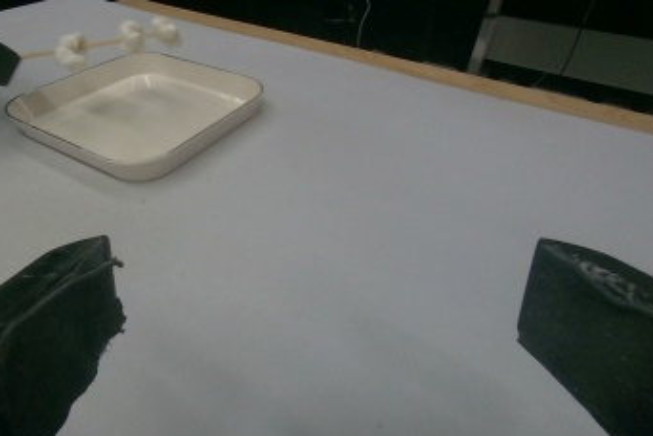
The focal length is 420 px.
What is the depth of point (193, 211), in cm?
24.1
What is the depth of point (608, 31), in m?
1.31
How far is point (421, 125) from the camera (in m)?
0.32
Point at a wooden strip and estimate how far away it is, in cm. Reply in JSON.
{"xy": [556, 102], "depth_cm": 38.5}
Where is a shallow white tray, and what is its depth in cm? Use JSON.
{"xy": [130, 115], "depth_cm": 32.4}
